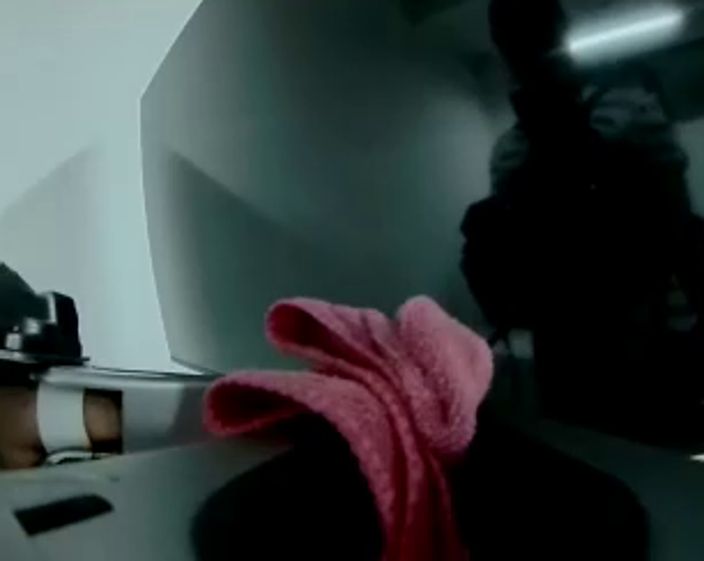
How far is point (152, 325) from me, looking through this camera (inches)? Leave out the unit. 39.9
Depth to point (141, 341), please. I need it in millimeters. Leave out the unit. 986
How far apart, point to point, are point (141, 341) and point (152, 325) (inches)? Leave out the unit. 2.3
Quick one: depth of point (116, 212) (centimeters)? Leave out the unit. 94.0
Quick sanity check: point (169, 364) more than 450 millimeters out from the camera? Yes.
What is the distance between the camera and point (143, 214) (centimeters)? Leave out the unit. 99.6
